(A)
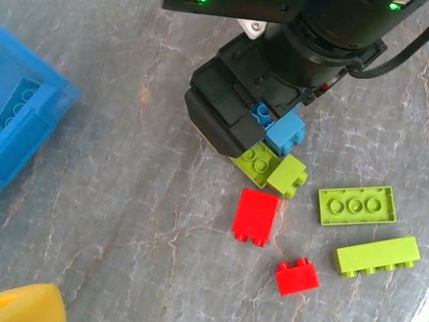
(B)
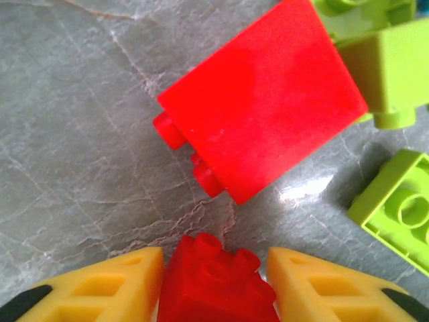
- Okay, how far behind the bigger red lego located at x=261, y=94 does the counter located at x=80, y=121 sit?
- With the bigger red lego located at x=261, y=94 set to zero depth, the counter located at x=80, y=121 sits at 27 mm.
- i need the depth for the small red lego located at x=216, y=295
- The small red lego located at x=216, y=295 is at a depth of 70 mm.
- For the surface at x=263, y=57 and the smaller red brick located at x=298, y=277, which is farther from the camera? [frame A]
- Of the surface at x=263, y=57 and the smaller red brick located at x=298, y=277, the one farther from the camera is the smaller red brick located at x=298, y=277.
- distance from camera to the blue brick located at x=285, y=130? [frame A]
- The camera depth at the blue brick located at x=285, y=130 is 330 mm.
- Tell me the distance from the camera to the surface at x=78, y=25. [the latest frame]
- From where the picture was taken, the surface at x=78, y=25 is about 78 mm away.
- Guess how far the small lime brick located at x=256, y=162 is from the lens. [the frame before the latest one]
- The depth of the small lime brick located at x=256, y=162 is 345 mm.
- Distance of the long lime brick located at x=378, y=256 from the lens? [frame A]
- The long lime brick located at x=378, y=256 appears at a camera distance of 290 mm.
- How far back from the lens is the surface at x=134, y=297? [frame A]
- The distance between the lens and the surface at x=134, y=297 is 343 mm.
